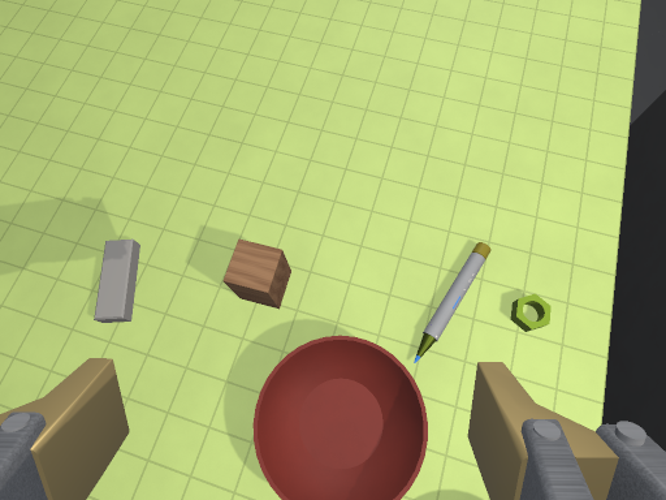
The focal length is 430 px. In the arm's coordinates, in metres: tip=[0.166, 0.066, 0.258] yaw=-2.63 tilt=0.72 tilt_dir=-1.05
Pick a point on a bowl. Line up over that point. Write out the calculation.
Bowl: at (340, 423)
Where the gripper would land if lowered vertically: (332, 405)
Offset right in the picture ≈ 0.007 m
Offset up in the picture ≈ -0.013 m
Picture right, in the arm's axes = (cos(yaw), sin(yaw)) = (cos(-2.63), sin(-2.63)) = (-0.872, -0.490)
Picture up, in the arm's axes = (-sin(yaw), cos(yaw)) = (0.490, -0.872)
Move = offset right × picture right + offset up × picture up = 0.007 × (-0.872, -0.490) + (-0.013) × (0.490, -0.872) = (-0.012, 0.008) m
New position = tip + move = (0.166, 0.066) + (-0.012, 0.008) = (0.154, 0.074) m
Distance to move = √((-0.012)² + 0.008²) = 0.014 m
Lined up before the move (within 0.02 m)? 0.014 < 0.02, so yes
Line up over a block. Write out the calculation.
Block: at (258, 274)
Where the gripper would land if lowered vertically: (332, 405)
Offset right in the picture ≈ -0.053 m
Offset up in the picture ≈ 0.091 m
Picture right, in the arm's axes = (cos(yaw), sin(yaw)) = (cos(-2.63), sin(-2.63)) = (-0.872, -0.490)
Picture up, in the arm's axes = (-sin(yaw), cos(yaw)) = (0.490, -0.872)
Move = offset right × picture right + offset up × picture up = -0.053 × (-0.872, -0.490) + 0.091 × (0.490, -0.872) = (0.091, -0.053) m
New position = tip + move = (0.166, 0.066) + (0.091, -0.053) = (0.257, 0.013) m
Distance to move = √(0.091² + (-0.053)²) = 0.105 m
Lined up before the move (within 0.02 m)? 0.105 ≥ 0.02, so no
